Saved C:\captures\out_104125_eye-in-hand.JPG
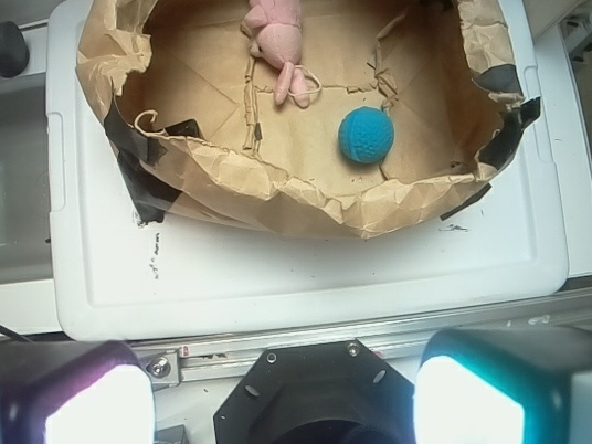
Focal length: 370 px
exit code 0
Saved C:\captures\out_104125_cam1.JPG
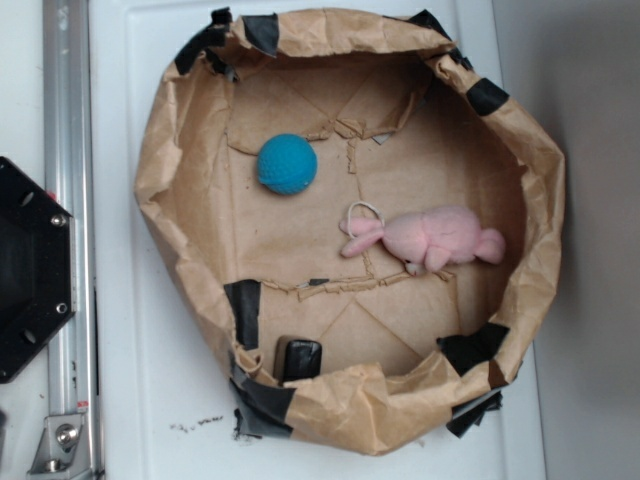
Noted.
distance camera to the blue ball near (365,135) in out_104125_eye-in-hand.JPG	26.9 centimetres
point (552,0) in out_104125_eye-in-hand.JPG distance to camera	28.0 centimetres
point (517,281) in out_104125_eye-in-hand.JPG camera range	29.2 centimetres
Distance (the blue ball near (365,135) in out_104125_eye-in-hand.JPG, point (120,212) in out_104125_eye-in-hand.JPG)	20.2 centimetres
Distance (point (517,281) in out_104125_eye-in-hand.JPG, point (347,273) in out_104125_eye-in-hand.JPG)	13.7 centimetres
